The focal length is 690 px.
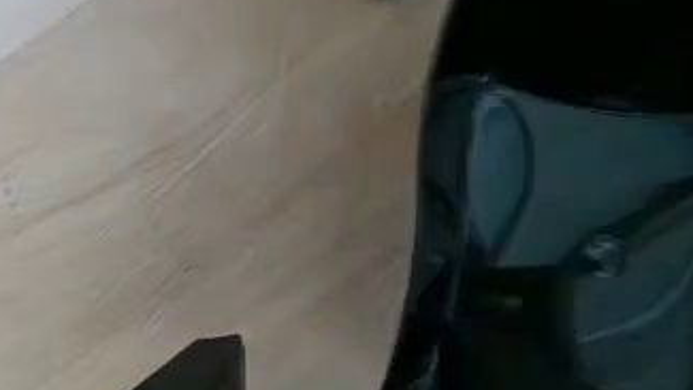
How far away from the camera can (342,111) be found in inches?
4.77

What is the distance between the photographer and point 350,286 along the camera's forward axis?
121 mm

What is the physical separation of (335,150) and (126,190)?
36 millimetres

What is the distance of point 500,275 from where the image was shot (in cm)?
11.8

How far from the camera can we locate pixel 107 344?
0.370 ft

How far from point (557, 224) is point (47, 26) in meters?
0.092

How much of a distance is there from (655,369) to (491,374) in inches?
2.10

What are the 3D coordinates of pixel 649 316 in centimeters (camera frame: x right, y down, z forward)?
(5.2, 2.1, 12.5)

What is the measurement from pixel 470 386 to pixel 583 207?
4.5 cm

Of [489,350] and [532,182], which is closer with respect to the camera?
[489,350]

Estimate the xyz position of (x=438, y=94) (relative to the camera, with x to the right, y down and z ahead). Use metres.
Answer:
(0.015, -0.017, 0.118)

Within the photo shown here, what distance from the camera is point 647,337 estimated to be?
125 mm

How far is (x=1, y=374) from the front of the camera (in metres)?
0.109

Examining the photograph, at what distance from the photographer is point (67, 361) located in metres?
0.111

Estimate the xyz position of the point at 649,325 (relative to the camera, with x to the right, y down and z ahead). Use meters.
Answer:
(0.052, 0.023, 0.125)

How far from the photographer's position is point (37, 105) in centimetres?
11.1

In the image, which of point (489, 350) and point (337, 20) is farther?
point (337, 20)

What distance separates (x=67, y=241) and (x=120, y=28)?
0.037 meters

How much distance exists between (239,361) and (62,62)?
59mm

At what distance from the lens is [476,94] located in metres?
0.120

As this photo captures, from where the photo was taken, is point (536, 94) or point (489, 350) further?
point (536, 94)
